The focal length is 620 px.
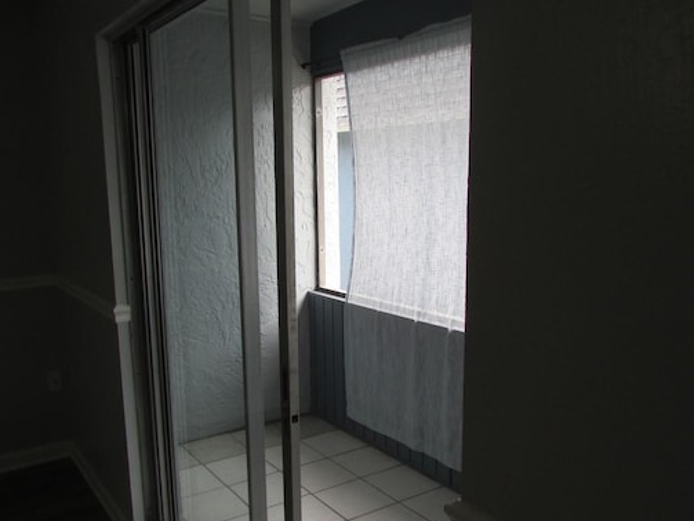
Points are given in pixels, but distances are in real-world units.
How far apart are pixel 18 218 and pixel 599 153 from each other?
322cm

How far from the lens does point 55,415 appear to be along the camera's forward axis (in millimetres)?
3364

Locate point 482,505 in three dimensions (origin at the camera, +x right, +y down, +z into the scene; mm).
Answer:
(197, 358, 899)

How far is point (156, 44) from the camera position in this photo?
209 centimetres

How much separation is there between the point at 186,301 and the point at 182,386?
0.34 meters

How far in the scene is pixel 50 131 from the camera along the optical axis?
3.10 meters

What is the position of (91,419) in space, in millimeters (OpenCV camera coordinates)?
(-1248, 779, 2950)

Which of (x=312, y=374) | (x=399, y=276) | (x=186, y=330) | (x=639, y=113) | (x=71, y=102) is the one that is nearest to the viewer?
(x=639, y=113)

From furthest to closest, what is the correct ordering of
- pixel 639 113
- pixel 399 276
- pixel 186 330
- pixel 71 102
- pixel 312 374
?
pixel 312 374 > pixel 399 276 > pixel 71 102 > pixel 186 330 > pixel 639 113

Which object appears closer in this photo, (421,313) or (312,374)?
(421,313)

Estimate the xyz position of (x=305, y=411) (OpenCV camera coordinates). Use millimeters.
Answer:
(-272, 989, 4005)

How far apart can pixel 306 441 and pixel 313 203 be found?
1.46 m

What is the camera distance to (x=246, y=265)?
1.70m

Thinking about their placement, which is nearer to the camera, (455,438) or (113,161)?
(113,161)

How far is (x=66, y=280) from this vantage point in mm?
3099

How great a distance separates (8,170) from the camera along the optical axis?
3167 mm

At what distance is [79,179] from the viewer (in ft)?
8.82

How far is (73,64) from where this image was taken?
2578 mm

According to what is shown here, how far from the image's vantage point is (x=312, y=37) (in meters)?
3.79

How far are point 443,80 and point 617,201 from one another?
2262 millimetres

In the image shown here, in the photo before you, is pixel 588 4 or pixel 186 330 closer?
pixel 588 4

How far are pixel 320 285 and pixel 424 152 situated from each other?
4.35ft

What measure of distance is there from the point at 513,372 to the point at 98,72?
2006 millimetres
